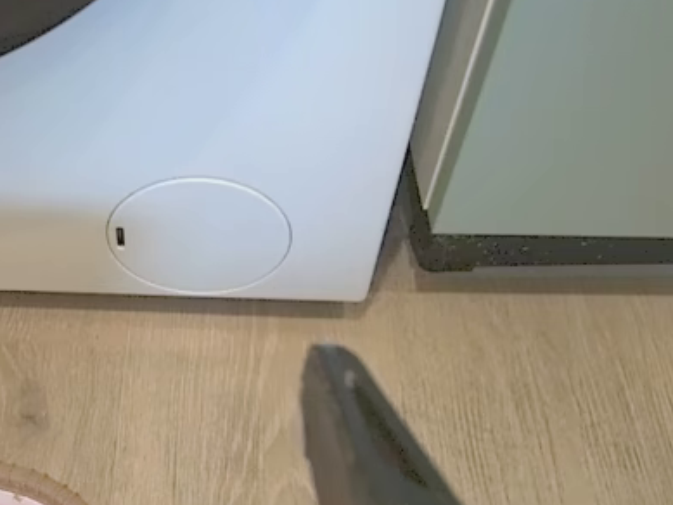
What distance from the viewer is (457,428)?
0.579 m

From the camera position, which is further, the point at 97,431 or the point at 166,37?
the point at 97,431

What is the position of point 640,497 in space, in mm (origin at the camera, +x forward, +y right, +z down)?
(570, 175, 146)

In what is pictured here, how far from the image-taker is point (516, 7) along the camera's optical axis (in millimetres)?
425

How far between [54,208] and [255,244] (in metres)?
0.125

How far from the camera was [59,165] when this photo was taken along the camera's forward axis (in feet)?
1.487

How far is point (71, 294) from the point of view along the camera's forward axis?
0.589 meters

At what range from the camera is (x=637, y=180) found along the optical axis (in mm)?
538

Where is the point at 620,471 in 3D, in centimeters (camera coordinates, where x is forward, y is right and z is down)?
(58.0, 16.6, 13.3)

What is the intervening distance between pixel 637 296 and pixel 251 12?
39.5 cm

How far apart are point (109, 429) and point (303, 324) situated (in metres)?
0.154

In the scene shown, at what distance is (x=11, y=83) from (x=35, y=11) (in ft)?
0.286

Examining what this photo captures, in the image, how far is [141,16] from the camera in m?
0.379

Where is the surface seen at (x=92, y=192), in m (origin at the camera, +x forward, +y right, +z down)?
(0.476, -0.139, -0.034)

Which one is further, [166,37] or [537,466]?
[537,466]

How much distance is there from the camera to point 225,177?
0.476 meters

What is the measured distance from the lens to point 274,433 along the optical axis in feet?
1.819

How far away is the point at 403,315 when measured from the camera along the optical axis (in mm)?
624

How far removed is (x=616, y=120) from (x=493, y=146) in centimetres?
6.1

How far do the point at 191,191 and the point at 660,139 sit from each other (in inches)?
9.99
